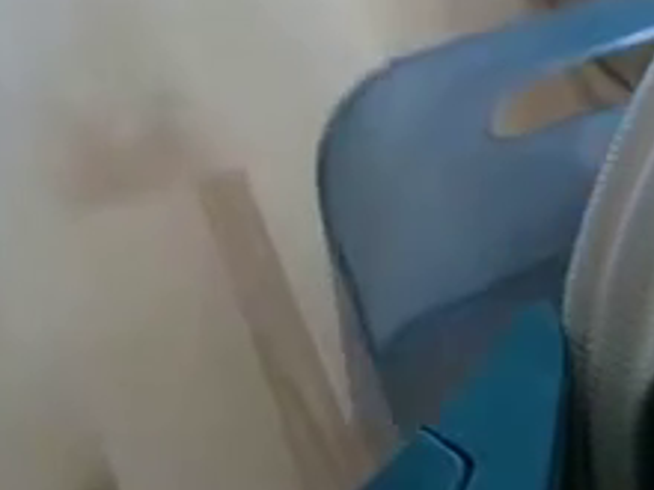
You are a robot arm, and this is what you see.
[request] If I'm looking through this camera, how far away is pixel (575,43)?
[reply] 6.1 in
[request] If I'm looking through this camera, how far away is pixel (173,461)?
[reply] 8.0 in
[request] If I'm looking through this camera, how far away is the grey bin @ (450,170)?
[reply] 6.0 in
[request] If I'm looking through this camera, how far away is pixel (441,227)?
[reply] 6.0 in
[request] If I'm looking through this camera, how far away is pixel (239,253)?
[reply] 8.9 in
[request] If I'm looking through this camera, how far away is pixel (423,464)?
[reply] 2.8 in
